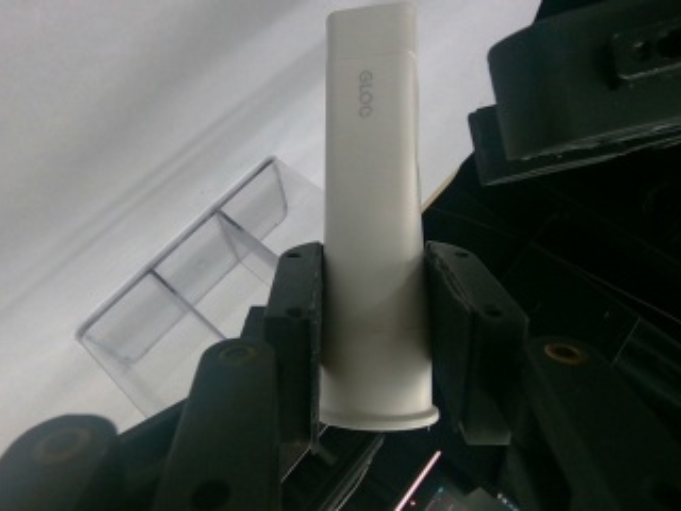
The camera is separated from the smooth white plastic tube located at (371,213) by 87 mm.
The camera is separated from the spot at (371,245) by 86 mm.
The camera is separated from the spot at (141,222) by 188 mm.
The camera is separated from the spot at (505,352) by 65 mm.
